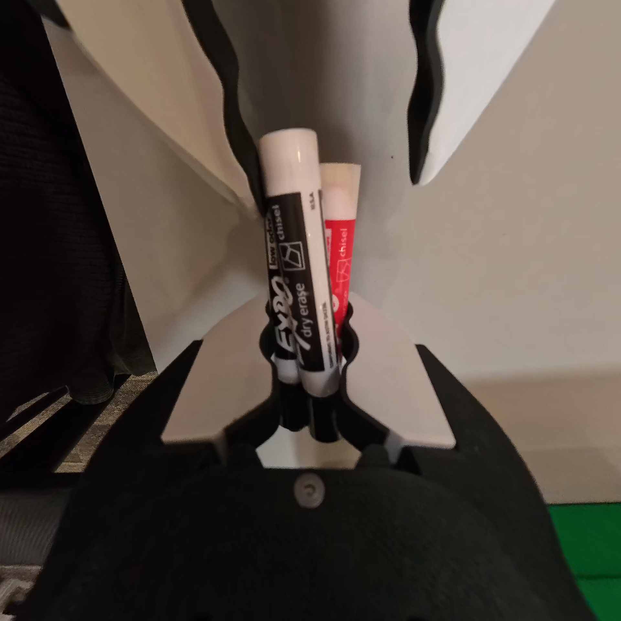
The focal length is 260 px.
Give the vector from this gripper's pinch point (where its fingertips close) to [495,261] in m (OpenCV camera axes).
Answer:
(0.110, -0.023, 0.010)

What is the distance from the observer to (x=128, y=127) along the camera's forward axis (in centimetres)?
14.0

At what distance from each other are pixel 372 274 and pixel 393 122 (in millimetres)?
80

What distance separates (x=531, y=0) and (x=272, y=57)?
120mm

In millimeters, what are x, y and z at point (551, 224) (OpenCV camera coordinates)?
(135, -48, 146)

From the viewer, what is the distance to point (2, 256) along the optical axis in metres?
0.15

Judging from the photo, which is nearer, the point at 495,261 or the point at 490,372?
the point at 495,261

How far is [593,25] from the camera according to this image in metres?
0.12

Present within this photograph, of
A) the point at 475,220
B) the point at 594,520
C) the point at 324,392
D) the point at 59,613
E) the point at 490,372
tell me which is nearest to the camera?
the point at 59,613

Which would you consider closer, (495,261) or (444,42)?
(444,42)

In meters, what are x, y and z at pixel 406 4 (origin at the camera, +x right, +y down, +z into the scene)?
(0.043, -0.137, 0.116)

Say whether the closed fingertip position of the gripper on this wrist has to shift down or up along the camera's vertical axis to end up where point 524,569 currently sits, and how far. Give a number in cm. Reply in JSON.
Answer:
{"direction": "down", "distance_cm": 5.0}

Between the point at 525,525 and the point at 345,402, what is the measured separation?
42 mm

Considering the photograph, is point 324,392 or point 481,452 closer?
point 481,452

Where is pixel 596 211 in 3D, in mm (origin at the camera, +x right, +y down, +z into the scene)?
(156, -54, 142)

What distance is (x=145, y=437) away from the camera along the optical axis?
63 mm

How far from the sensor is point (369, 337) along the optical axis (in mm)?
98

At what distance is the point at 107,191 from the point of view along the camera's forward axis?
0.502ft

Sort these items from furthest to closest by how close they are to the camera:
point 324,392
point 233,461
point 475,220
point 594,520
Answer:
1. point 594,520
2. point 475,220
3. point 324,392
4. point 233,461

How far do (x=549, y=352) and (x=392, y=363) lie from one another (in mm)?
160

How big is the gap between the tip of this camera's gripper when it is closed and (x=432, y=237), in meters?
0.08

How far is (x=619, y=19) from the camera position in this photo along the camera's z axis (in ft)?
0.37

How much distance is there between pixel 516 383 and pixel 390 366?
0.16m

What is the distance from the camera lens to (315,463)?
0.23 meters

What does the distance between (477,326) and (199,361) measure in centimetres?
17.0

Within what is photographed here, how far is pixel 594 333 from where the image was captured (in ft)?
0.55

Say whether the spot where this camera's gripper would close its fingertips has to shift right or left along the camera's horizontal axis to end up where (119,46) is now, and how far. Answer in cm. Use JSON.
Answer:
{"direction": "left", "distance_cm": 3.5}
